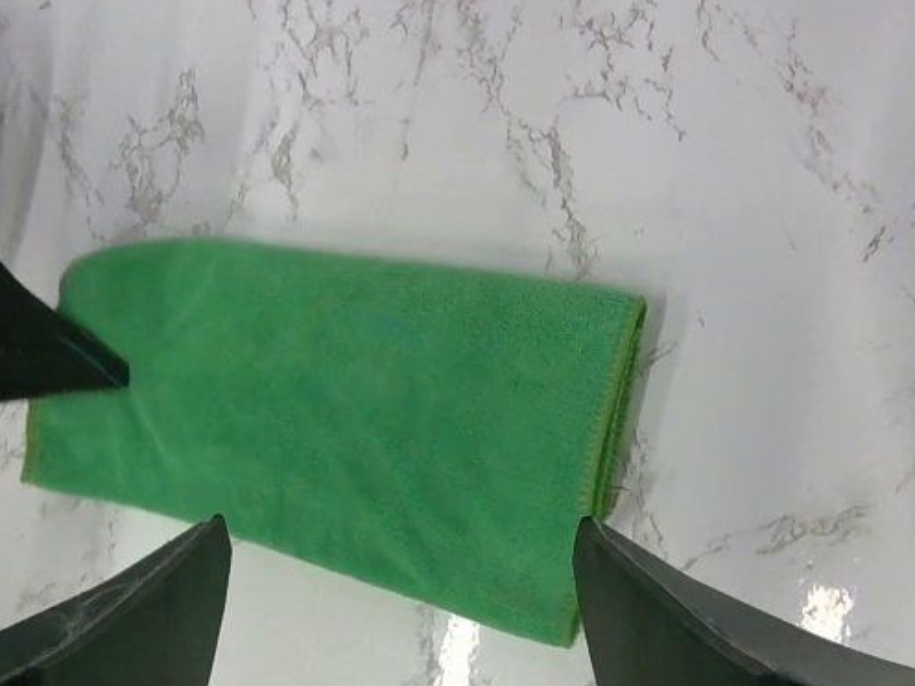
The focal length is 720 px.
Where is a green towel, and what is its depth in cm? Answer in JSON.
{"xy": [401, 426], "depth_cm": 32.6}
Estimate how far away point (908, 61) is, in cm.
26.0
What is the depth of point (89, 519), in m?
0.43
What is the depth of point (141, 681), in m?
0.10
